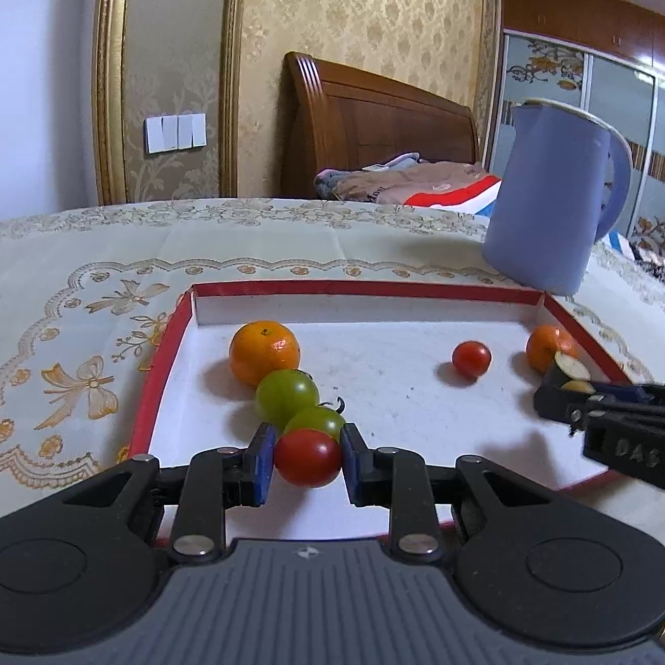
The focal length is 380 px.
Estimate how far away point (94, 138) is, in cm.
66.2
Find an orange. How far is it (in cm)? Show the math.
Pixel: (263, 347)
Edge pixels: (230, 364), (294, 336)
Apparent size = √((294 − 230)² + (364 − 336)²) = 70 px
Actual size ≈ 4.2 cm
Distance from the camera = focal length × actual size ÷ apparent size = 380 × 4.2 ÷ 70 = 22.8 cm
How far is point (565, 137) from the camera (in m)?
0.319
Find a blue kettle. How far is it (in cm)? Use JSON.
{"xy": [547, 220], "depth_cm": 37.4}
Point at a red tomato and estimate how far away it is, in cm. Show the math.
Pixel: (306, 456)
Edge pixels: (307, 428), (307, 487)
Apparent size = 487 − 428 = 59 px
Actual size ≈ 2.1 cm
Distance from the camera = focal length × actual size ÷ apparent size = 380 × 2.1 ÷ 59 = 13.5 cm
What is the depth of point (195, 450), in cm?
19.3
